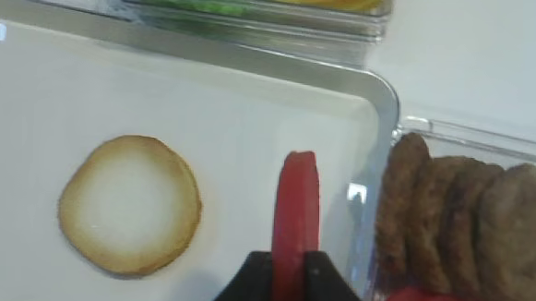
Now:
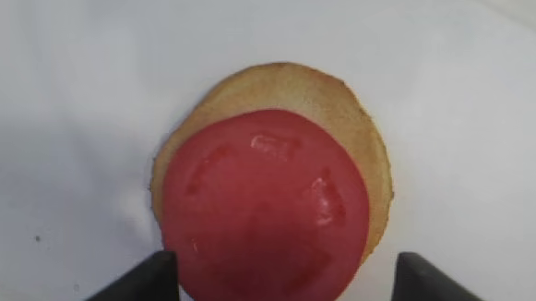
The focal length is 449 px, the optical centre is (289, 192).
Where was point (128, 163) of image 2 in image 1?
[50, 212]
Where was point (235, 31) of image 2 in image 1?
[105, 129]
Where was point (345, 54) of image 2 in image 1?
[166, 128]
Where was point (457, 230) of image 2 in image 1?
[249, 207]
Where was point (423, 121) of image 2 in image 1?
[216, 153]
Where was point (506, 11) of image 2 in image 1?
[244, 91]
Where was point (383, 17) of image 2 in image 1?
[182, 106]
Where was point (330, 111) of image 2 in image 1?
[156, 153]
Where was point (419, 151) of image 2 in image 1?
[217, 169]
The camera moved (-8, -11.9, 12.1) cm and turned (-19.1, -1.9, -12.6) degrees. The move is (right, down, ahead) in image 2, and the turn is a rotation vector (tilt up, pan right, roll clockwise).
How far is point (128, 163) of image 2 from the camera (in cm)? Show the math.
Match in image 1: (50, 212)
Lens distortion: small
Corrected for the turn = (50, 212) rotated by (19.1, 1.9, 12.6) degrees = (73, 6)
Disparity in y = 6 − 163 = -157 px
Pixels from centre = 6 − 192 = -186 px
Depth = (focal length × move down − pixels from centre × move ahead) ÷ disparity = (449 × (-11.9) − (-186) × 12.1) ÷ (-157) = (-5343.1 − (-2250.6)) ÷ (-157) = -3092.5 ÷ (-157) = 19.7 cm
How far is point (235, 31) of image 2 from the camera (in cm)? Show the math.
Match in image 1: (105, 129)
Lens distortion: small
Corrected for the turn = (105, 129) rotated by (19.1, 1.9, 12.6) degrees = (138, -78)
Disparity in y = -78 − 31 = -109 px
Pixels from centre = -78 − 192 = -270 px
Depth = (focal length × move down − pixels from centre × move ahead) ÷ disparity = (449 × (-11.9) − (-270) × 12.1) ÷ (-109) = (-5343.1 − (-3267)) ÷ (-109) = -2076.1 ÷ (-109) = 19.0 cm
